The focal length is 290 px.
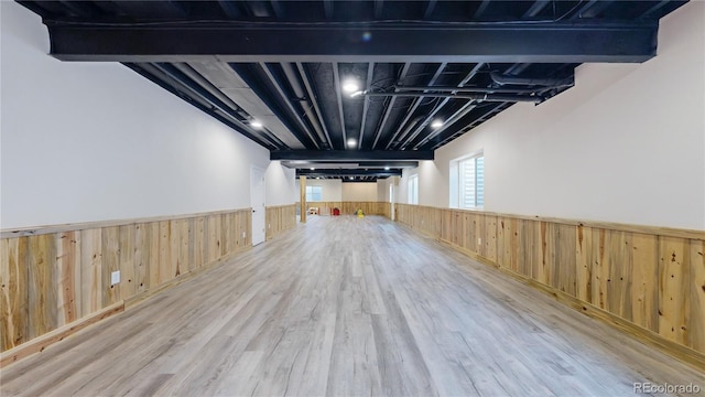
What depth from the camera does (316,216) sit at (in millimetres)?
16781

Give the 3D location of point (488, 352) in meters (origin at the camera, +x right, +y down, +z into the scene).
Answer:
(1.03, 1.16, 2.18)

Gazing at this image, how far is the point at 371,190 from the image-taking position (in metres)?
19.0

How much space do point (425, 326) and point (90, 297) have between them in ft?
10.1

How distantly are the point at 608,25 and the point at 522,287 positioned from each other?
116 inches

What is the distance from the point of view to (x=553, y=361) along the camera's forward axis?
6.78ft

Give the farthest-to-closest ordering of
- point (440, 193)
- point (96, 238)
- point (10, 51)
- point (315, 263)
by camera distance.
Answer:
point (440, 193)
point (315, 263)
point (96, 238)
point (10, 51)

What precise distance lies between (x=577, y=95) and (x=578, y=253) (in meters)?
1.67

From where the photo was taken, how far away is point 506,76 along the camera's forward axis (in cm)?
310

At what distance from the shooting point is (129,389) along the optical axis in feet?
5.81

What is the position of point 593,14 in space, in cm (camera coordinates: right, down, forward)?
(192, -147, 231)

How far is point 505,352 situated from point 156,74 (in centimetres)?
446

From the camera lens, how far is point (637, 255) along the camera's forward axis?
2414 millimetres

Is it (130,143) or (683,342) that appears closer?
(683,342)

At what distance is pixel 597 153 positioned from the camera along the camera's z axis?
2.84 meters

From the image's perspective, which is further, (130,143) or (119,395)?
(130,143)

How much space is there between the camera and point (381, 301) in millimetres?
3221

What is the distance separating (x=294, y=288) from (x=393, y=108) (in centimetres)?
318

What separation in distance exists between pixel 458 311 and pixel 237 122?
482 centimetres

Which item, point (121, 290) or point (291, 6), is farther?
point (121, 290)

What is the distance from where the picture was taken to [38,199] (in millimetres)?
2217

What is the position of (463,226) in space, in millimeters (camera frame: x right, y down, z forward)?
(2356, 598, 6145)

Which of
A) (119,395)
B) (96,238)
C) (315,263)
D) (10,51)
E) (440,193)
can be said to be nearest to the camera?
(119,395)
